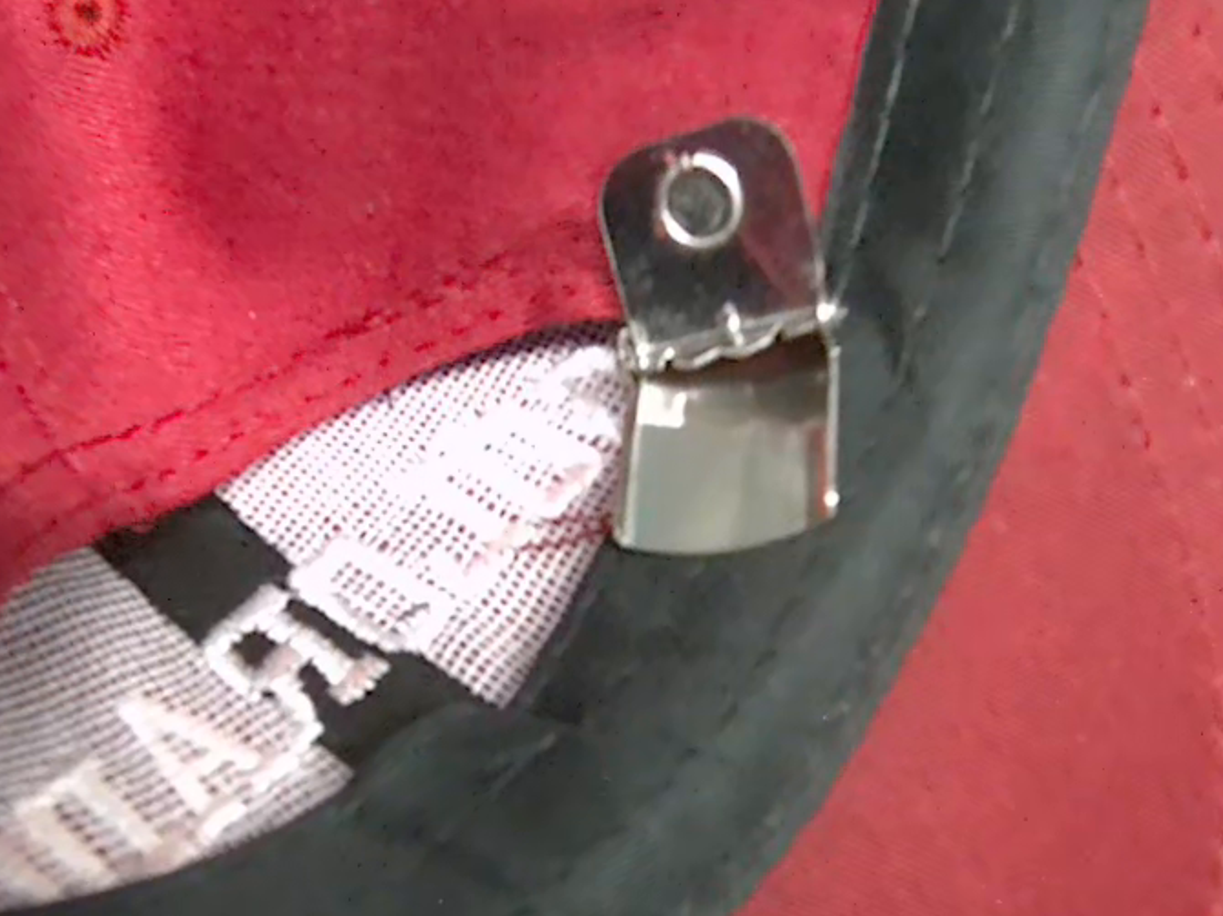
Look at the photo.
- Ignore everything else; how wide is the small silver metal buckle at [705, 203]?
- 1.7 centimeters
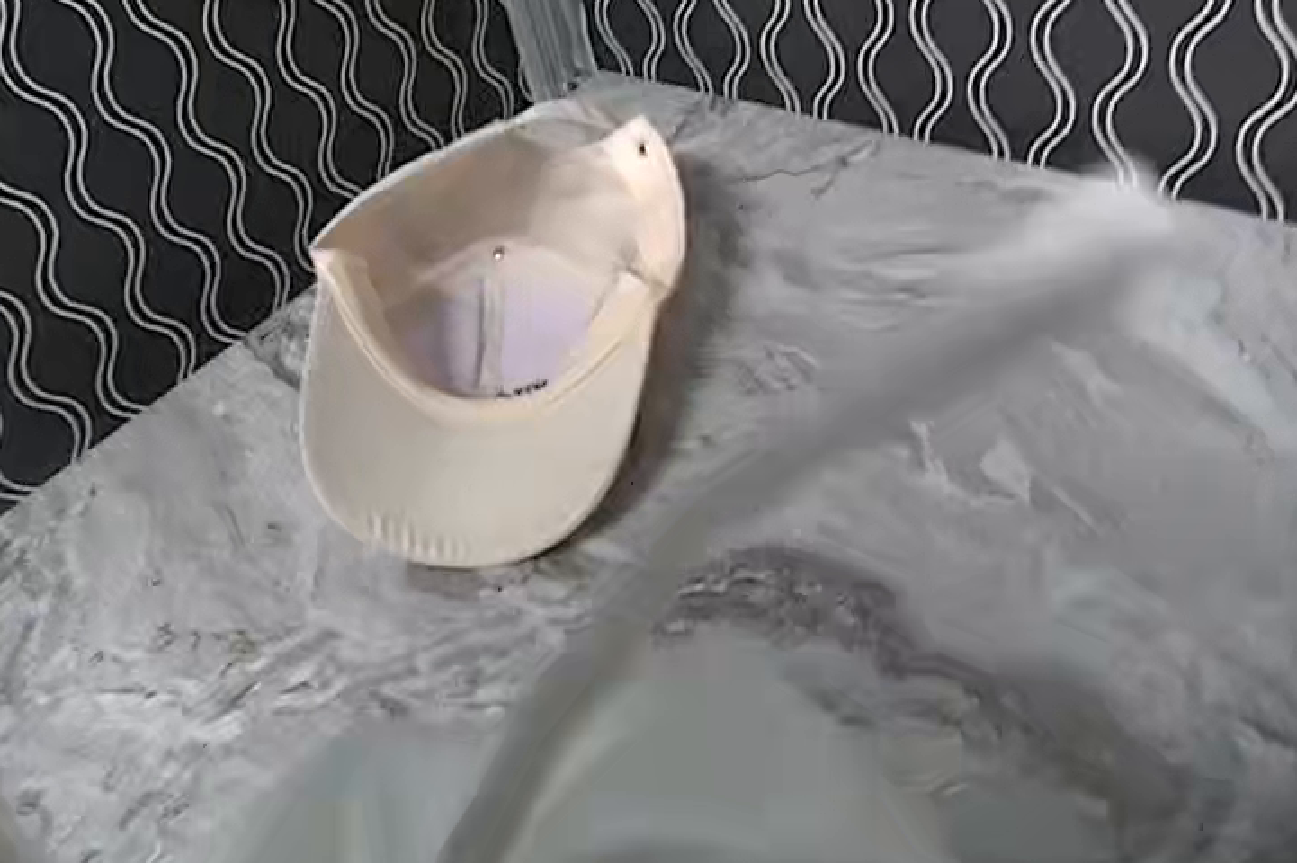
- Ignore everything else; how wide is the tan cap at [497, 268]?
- 17.8 centimeters
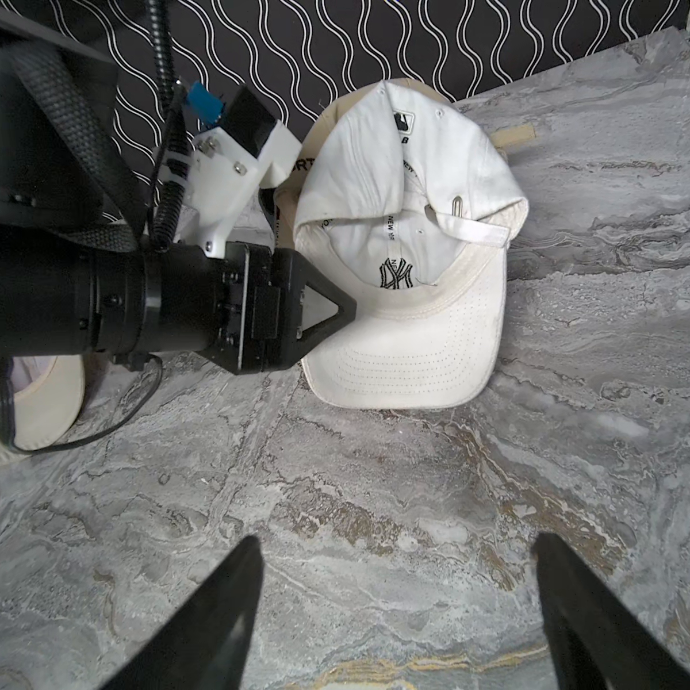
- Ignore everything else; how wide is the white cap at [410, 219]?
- 17.4 centimeters
